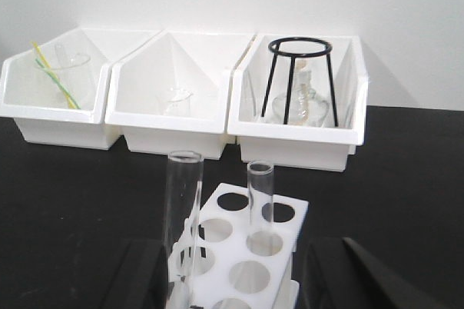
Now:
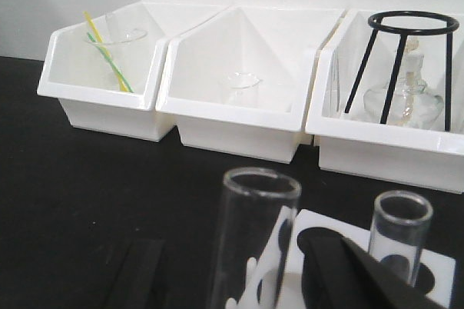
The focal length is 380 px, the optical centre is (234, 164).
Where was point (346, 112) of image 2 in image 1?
[262, 116]
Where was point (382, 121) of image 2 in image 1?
[284, 122]
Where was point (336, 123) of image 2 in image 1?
[249, 125]
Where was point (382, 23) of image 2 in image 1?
[279, 48]
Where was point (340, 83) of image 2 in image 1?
[255, 93]
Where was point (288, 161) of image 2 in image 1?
[218, 158]
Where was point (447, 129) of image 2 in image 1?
[336, 124]
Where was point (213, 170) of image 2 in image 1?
[158, 169]
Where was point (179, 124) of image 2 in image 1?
[125, 134]
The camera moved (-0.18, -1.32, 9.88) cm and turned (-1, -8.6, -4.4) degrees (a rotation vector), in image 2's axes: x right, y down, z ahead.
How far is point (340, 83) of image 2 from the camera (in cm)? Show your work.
Match in image 1: (255, 93)
Lens distortion: small
Corrected for the turn = (255, 93) rotated by (1, 8.6, 4.4) degrees = (319, 89)
Parallax in x = 319 - 340 = -21 px
Pixels from centre = 319 - 234 = 85 px
Depth = (focal length * move right - pixels from centre * move ahead) / parallax = (380 * (-0.18) - 85 * 9.88) / (-21) = (-68.4 - 839.8) / (-21) = -908.2 / (-21) = 43.2 cm
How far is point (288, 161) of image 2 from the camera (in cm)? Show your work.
Match in image 1: (218, 158)
Lens distortion: small
Corrected for the turn = (218, 158) rotated by (1, 8.6, 4.4) degrees = (276, 152)
Parallax in x = 276 - 288 = -12 px
Pixels from centre = 276 - 234 = 42 px
Depth = (focal length * move right - pixels from centre * move ahead) / parallax = (380 * (-0.18) - 42 * 9.88) / (-12) = (-68.4 - 414.96) / (-12) = -483.36 / (-12) = 40.3 cm
